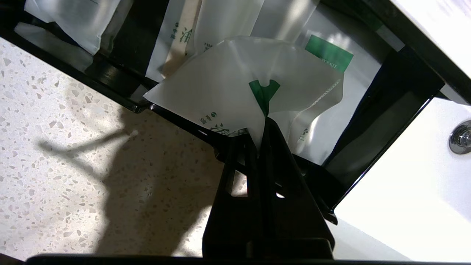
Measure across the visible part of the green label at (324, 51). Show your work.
Physical span ≈ 2.8 cm
Endpoints: (307, 43), (348, 64)
Apparent span = sqrt((348 - 307)^2 + (64 - 43)^2) = 46 px
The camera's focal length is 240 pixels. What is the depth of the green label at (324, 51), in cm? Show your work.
Distance from the camera = focal length * physical span / apparent span = 240 * 2.8 / 46 = 14.6 cm
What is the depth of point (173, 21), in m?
0.14
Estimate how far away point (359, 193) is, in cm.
36.9
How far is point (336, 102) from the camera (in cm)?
13.7
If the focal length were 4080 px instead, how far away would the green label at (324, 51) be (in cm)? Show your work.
Distance from the camera = focal length * physical span / apparent span = 4080 * 2.8 / 46 = 248.3 cm
